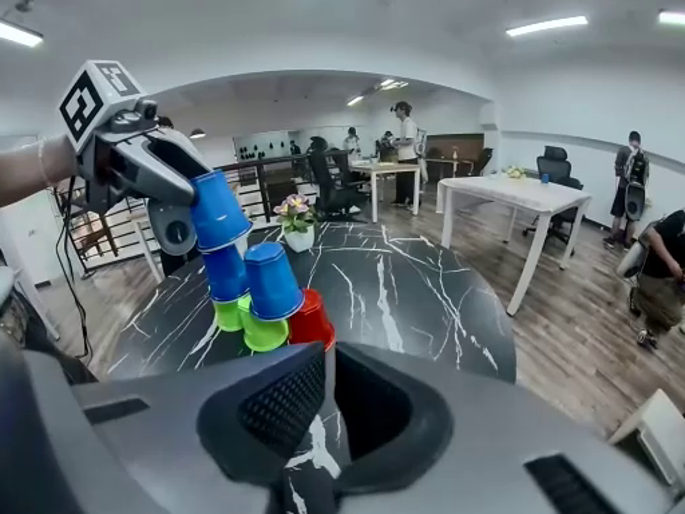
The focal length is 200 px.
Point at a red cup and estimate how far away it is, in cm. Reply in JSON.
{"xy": [313, 320], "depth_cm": 25.0}
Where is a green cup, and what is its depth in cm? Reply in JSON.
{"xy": [264, 329], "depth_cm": 26.6}
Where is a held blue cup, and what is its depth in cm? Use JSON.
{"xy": [218, 212], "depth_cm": 19.5}
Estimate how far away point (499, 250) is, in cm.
183.0
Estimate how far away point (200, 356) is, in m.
0.26
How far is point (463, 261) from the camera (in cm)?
44.0
